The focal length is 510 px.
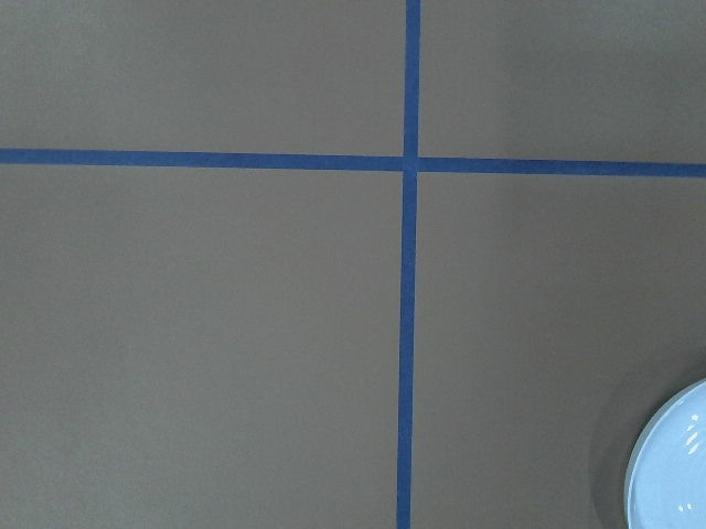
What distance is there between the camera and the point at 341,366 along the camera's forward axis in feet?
1.173

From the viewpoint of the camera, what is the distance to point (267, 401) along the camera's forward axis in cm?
35.7

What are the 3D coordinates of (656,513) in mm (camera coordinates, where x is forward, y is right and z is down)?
(363, 217, 176)

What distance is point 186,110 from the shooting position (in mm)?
344

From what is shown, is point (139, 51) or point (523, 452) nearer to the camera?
point (139, 51)

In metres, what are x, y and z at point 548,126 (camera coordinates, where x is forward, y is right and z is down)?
(0.353, 0.135, -0.097)

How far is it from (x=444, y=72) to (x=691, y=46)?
6.85 inches

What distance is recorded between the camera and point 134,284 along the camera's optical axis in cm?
34.9

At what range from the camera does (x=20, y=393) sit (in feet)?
1.150

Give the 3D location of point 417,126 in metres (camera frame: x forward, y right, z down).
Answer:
(0.350, 0.044, -0.096)

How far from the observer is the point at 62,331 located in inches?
13.75

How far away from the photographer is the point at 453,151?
0.352 m

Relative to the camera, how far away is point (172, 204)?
34.7 centimetres

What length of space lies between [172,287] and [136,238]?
0.041m

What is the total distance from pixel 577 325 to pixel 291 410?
8.26 inches

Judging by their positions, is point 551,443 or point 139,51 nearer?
point 139,51

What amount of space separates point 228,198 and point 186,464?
0.615ft

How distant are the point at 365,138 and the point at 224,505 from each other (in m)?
0.275

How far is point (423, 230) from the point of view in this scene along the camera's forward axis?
35.4cm

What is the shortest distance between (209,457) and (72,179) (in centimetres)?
21.3
